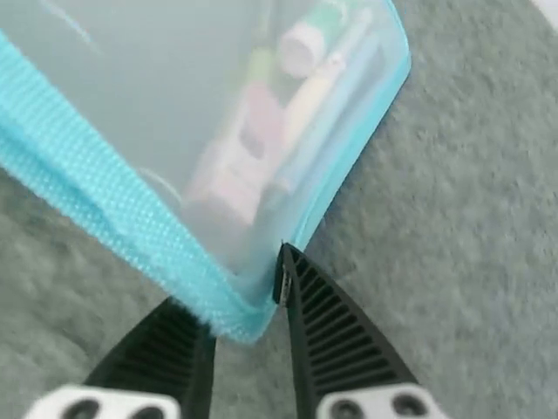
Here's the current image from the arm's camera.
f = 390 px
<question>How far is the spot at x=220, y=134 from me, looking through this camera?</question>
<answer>Approx. 16.8 cm.</answer>
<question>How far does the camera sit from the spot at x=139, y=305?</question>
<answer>Approx. 15.5 cm.</answer>
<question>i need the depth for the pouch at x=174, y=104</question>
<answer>Approx. 16.4 cm.</answer>
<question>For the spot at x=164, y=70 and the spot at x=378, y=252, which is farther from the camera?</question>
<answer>The spot at x=378, y=252.</answer>
